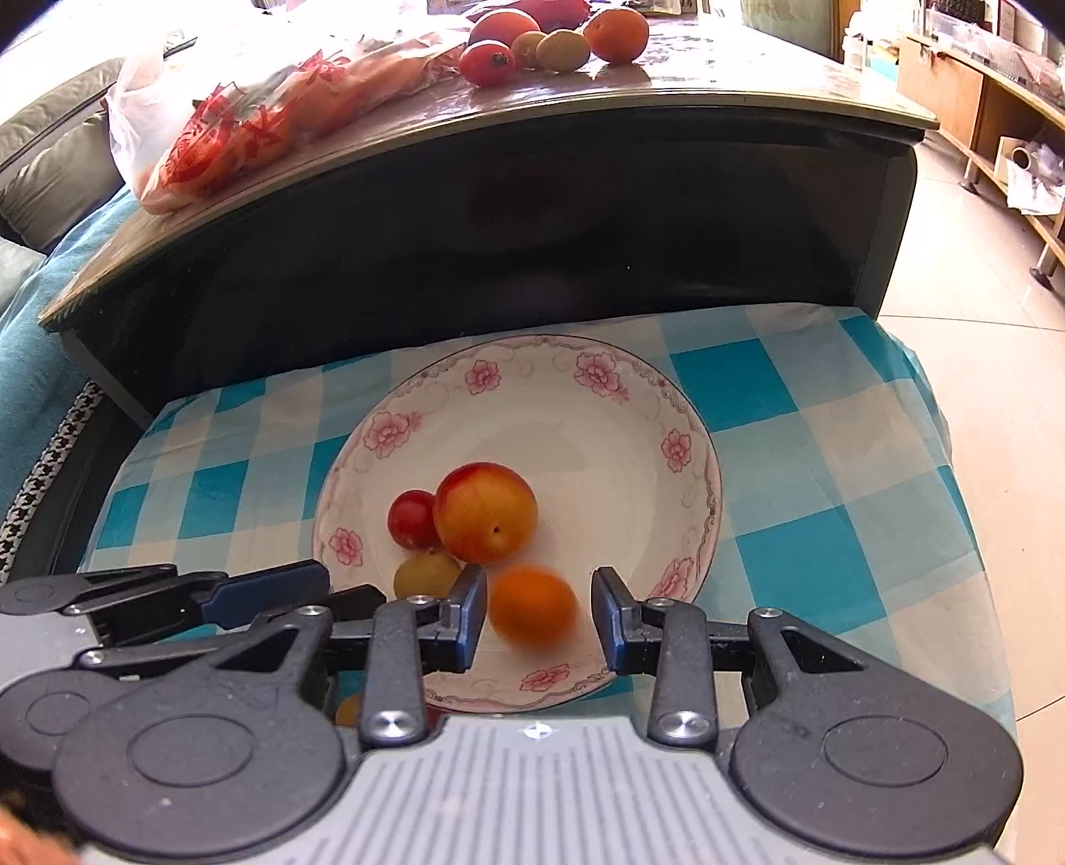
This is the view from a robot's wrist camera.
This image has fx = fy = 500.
**Which one is closer to the lens, the plate at (612, 448) or the orange at (534, 608), in this image?**
the orange

**What's the actual width across the peach at (486, 515)? (Unit: cm)**
approximately 4.3cm

**Guess how far the plastic bag at (283, 88) is from the lens. (Unit: cm)**
approximately 19.0cm

